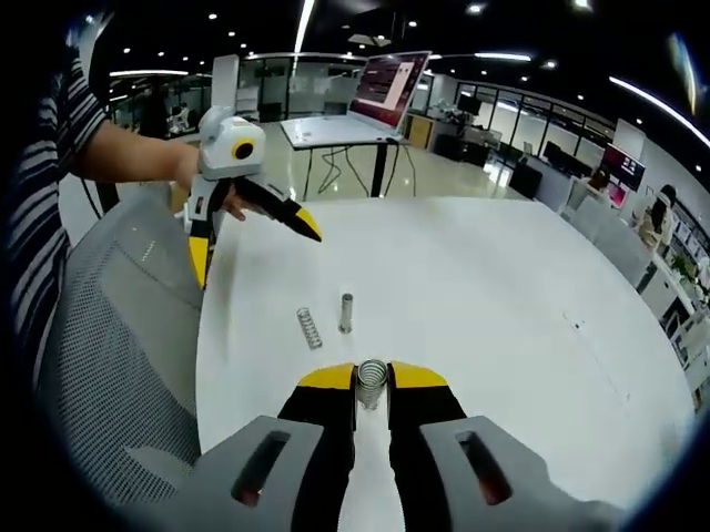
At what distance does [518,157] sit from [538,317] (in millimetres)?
5524

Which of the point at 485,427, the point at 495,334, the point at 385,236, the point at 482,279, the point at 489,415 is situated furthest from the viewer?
the point at 385,236

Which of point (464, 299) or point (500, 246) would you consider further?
point (500, 246)

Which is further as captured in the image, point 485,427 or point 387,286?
point 387,286

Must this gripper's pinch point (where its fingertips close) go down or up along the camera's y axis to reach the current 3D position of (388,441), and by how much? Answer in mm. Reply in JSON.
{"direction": "down", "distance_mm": 109}

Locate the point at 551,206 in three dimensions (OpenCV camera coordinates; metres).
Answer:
(3.538, -1.051, 3.293)

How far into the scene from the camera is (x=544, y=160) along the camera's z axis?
3360mm

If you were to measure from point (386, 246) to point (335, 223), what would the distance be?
11.7cm

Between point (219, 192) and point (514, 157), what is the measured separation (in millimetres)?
5823

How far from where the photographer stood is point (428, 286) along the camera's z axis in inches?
13.84

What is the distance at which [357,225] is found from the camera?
46.6cm

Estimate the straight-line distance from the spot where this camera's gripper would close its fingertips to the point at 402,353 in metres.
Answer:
0.146

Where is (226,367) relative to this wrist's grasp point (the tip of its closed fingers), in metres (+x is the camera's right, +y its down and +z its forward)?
(-0.157, 0.056, 0.086)

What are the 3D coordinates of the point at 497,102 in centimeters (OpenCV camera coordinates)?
(324.0, -388.3, 402.9)

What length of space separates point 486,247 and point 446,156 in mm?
5060

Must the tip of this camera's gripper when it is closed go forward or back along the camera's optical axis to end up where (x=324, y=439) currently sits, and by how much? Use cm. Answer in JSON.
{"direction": "back", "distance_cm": 7.4}

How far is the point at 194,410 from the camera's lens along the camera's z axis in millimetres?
182

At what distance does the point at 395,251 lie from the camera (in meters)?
0.413

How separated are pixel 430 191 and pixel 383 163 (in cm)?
234.4

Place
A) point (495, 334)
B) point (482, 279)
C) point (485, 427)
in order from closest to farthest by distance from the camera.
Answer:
point (485, 427) → point (495, 334) → point (482, 279)

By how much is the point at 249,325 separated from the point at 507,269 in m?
0.460

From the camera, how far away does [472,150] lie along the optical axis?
4435mm

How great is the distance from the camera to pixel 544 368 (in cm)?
23.8

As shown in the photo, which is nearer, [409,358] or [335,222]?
[409,358]

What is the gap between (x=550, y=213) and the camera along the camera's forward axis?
0.778 metres

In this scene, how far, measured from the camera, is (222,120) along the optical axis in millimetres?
187

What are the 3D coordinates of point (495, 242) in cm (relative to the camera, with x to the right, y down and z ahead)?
(30.6, -4.7, 48.7)
